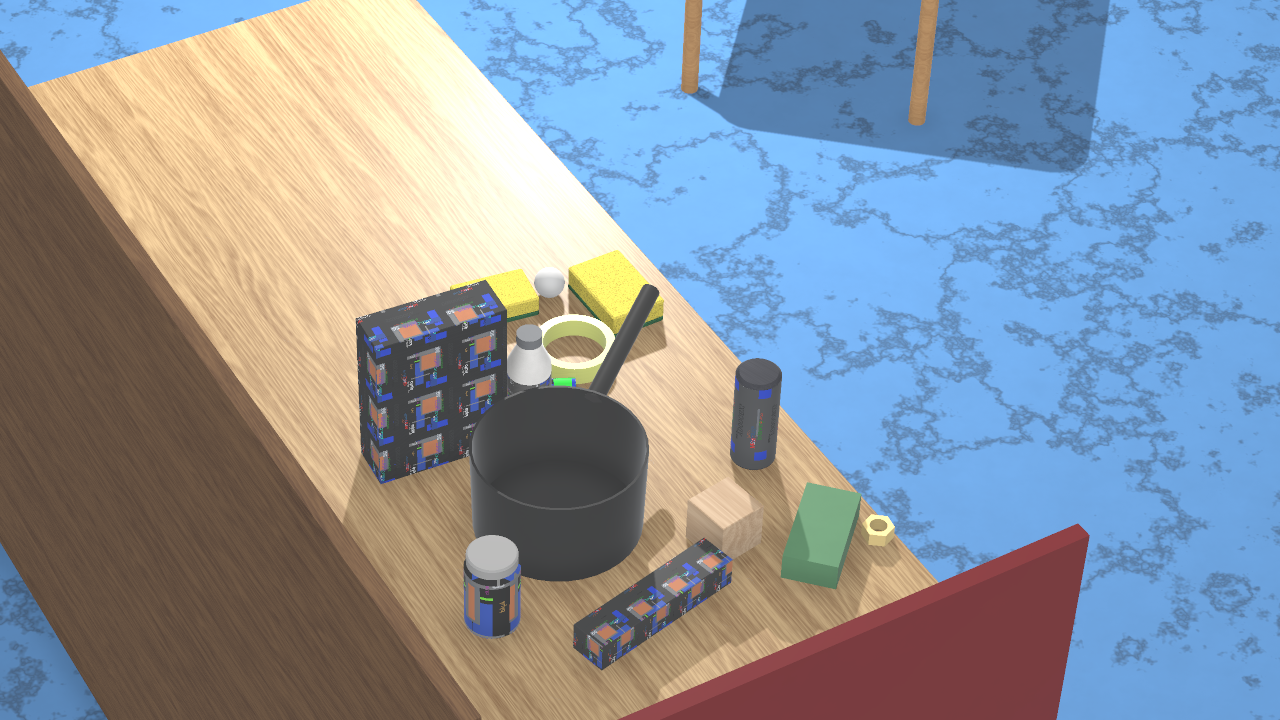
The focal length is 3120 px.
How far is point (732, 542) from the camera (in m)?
3.48
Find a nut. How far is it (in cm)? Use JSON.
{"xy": [879, 525], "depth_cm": 353.9}
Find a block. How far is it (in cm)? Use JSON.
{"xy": [821, 535], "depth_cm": 348.5}
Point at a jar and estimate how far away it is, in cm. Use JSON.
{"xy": [492, 587], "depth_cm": 333.9}
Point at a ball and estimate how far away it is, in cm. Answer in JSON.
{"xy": [549, 282], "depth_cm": 379.7}
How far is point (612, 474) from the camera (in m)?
3.59
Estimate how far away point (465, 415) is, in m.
3.56
